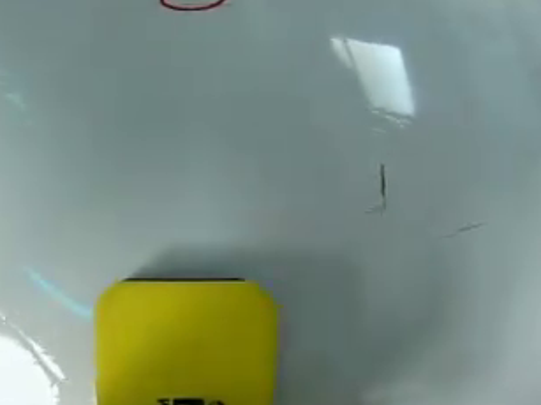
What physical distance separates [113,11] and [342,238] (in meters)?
0.129

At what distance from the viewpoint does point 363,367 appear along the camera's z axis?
0.128m

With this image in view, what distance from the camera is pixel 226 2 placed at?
144 mm

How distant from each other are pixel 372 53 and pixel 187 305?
0.440ft

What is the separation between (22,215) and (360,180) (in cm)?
12.4

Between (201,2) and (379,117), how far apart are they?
0.285ft

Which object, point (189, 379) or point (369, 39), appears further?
point (369, 39)

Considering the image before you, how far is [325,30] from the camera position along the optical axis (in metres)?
0.153

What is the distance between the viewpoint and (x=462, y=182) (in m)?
0.155

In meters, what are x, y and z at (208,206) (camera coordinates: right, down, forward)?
(-0.021, 0.001, 0.125)

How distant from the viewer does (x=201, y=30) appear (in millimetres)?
138

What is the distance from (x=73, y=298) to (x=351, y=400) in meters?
0.108

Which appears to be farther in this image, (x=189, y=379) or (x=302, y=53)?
(x=302, y=53)

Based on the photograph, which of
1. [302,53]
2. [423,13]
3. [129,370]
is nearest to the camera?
[129,370]

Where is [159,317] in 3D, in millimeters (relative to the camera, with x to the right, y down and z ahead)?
(-29, 30, 91)

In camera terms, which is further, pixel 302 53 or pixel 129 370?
pixel 302 53

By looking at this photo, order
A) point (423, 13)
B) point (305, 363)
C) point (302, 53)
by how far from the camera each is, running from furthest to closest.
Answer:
point (423, 13), point (302, 53), point (305, 363)

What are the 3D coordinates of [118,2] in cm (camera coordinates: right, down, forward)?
(-5.7, -8.9, 13.3)

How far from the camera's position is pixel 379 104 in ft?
0.495

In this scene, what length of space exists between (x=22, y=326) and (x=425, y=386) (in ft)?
0.524

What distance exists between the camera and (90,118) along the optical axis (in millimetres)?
121

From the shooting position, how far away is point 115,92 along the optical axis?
0.410 feet

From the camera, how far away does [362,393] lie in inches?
4.95
